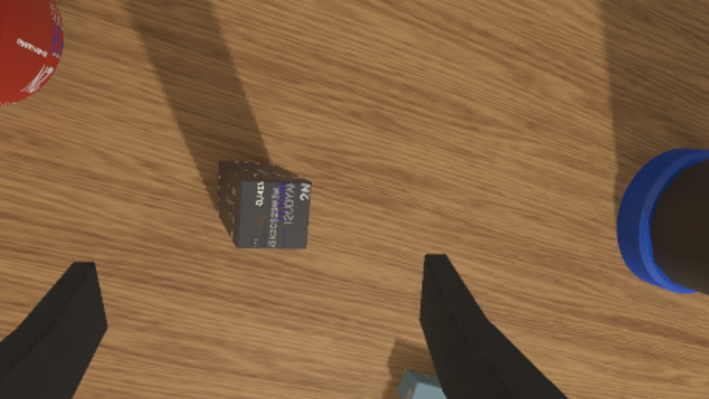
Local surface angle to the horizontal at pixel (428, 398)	0 degrees
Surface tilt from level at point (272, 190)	2 degrees
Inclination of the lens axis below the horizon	69 degrees
